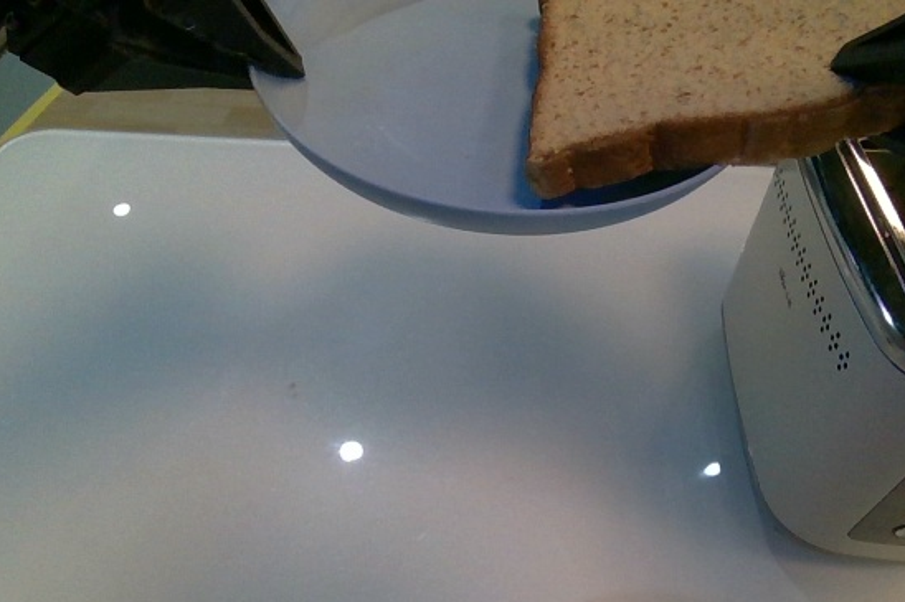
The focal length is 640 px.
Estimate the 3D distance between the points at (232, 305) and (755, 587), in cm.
49.6
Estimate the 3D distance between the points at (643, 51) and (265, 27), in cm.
13.7
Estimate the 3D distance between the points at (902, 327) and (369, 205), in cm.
25.2
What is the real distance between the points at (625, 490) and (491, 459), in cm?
10.2
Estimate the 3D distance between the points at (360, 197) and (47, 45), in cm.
10.1
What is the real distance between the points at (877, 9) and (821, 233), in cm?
16.8
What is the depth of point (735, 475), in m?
0.474
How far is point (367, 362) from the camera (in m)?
0.529
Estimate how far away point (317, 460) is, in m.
0.468
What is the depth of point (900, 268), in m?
0.322
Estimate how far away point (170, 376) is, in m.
0.549
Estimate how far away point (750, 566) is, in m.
0.436
